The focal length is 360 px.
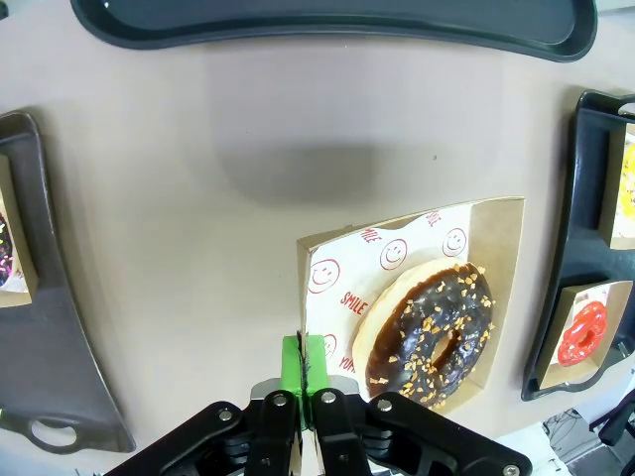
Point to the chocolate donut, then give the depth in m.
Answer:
(429, 335), 0.161 m

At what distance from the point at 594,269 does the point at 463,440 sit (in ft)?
1.362

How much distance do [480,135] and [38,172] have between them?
0.401m

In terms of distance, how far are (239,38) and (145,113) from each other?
96 mm

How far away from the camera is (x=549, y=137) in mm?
302

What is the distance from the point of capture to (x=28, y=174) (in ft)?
0.803

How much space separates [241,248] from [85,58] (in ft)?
0.715

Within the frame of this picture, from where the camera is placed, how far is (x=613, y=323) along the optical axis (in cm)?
36.5

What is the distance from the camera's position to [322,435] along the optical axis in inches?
3.19

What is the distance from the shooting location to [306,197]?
0.297m

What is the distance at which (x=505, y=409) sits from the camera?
16.97 inches

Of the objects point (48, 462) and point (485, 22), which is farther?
point (48, 462)

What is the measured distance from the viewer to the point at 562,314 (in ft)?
1.133

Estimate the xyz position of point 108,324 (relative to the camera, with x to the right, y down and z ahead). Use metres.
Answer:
(-0.199, 0.078, 0.310)

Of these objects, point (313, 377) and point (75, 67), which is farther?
point (75, 67)

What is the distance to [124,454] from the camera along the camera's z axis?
367mm

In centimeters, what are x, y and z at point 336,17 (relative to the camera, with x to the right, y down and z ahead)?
(2.0, -18.0, 24.5)
